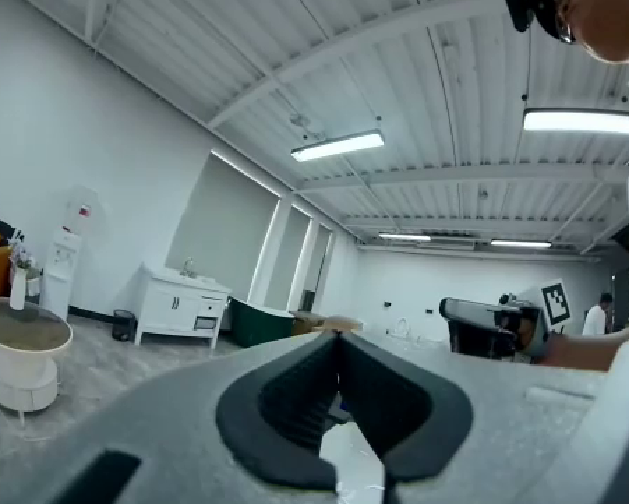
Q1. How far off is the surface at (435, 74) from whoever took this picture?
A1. About 1.21 meters.

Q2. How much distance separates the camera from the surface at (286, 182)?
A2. The camera is 3.72 meters from the surface at (286, 182).

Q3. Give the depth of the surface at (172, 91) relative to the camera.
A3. Close to 1.98 meters.

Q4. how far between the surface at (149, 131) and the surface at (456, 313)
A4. 3.34 meters or so.

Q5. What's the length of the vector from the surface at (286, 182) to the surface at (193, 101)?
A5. About 2.01 meters.

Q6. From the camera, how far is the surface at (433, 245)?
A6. Its depth is about 4.68 meters.

